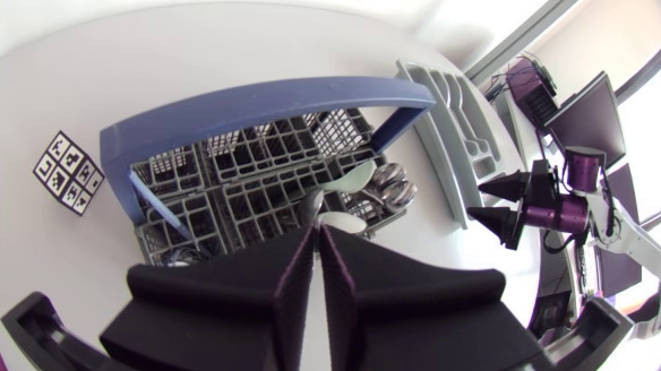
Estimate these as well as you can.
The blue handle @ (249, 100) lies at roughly 9.3 cm from the camera.
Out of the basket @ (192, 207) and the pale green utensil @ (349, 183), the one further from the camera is the pale green utensil.
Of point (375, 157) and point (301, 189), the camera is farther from point (375, 157).
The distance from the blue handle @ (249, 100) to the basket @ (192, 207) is 10.2 cm.
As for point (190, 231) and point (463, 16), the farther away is point (463, 16).
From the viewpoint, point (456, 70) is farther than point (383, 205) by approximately 53.4 cm.
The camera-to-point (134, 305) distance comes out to 3.6 cm.
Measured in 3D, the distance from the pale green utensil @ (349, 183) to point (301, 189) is 3.7 cm.
